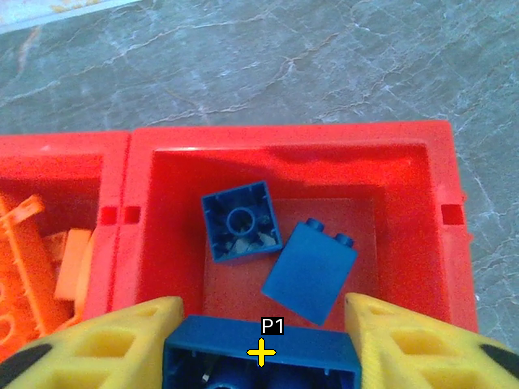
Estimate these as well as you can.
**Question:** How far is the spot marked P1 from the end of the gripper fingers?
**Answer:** 22mm.

